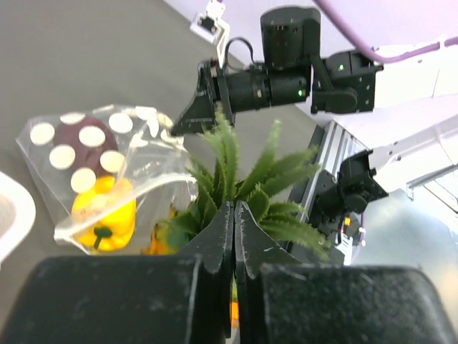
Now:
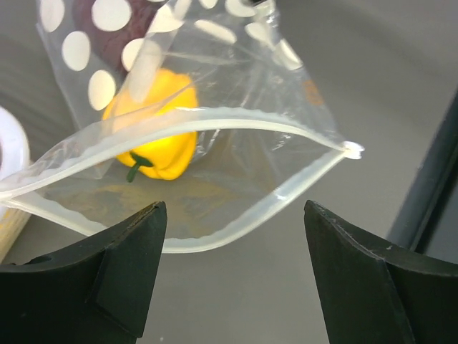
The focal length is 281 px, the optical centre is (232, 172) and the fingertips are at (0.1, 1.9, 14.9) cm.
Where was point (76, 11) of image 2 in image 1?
[65, 134]
